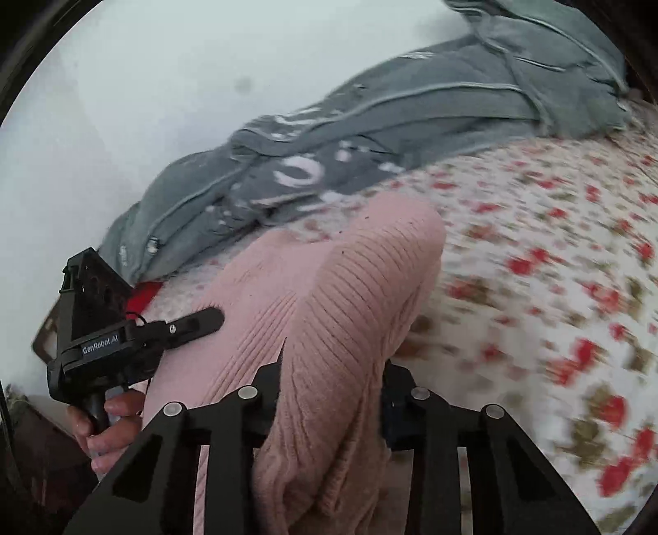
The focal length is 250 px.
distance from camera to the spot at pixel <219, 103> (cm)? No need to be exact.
The depth is 66 cm.
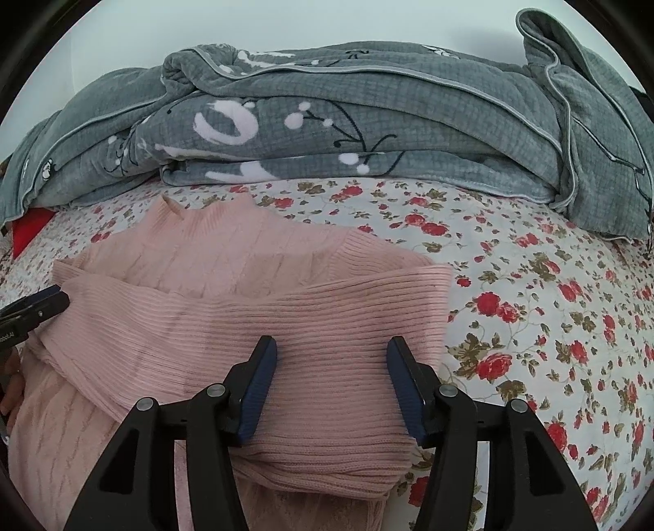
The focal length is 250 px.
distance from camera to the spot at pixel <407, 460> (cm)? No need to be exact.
The depth is 8 cm.
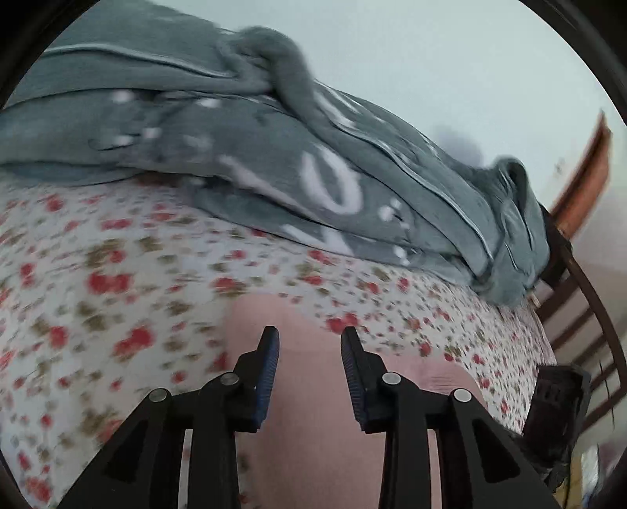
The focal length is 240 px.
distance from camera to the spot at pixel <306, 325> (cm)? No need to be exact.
The depth is 16 cm.
